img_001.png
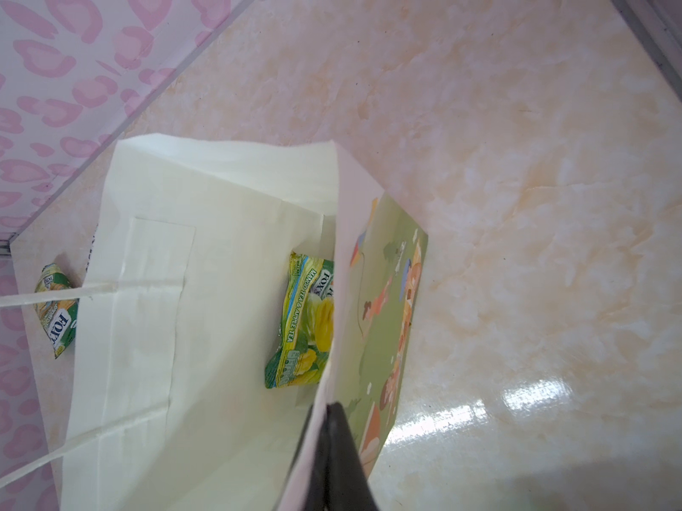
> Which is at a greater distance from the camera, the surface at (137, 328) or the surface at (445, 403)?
the surface at (445, 403)
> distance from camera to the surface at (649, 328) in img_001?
27.2 cm
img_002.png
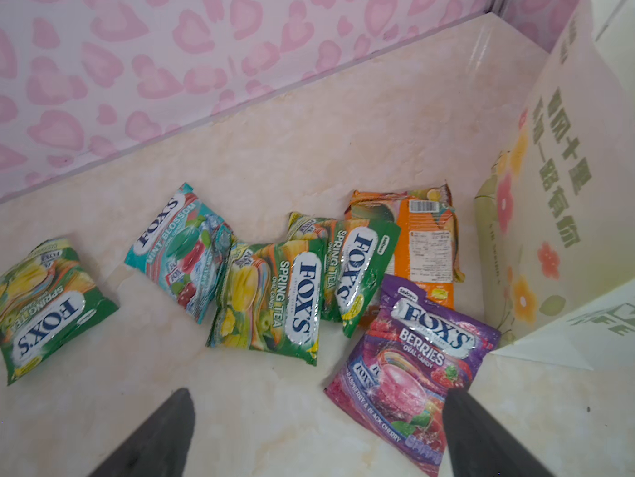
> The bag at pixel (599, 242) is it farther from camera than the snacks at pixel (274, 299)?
no
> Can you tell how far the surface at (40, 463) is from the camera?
34.0 cm
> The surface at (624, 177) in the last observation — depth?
17.5 cm
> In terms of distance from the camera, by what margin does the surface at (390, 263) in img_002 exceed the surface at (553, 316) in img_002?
12.6 cm
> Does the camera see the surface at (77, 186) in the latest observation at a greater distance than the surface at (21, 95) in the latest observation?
yes
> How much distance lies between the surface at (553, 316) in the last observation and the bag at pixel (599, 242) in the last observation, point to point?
7.4 cm
